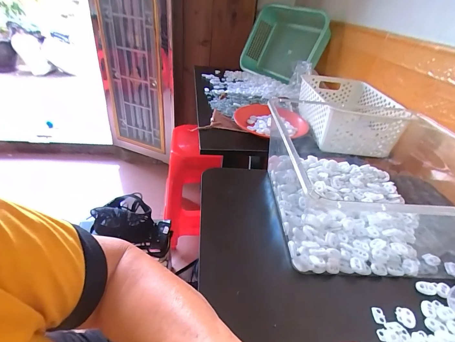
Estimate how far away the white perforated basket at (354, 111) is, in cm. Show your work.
Endpoints: (298, 105), (411, 117)
Actual span ≈ 31.6 cm
Apparent span = √((411 − 298)² + (117 − 105)²) = 114 px
Focal length ≈ 260 px
Depth = focal length × actual span ÷ apparent span = 260 × 31.6 ÷ 114 = 72.1 cm
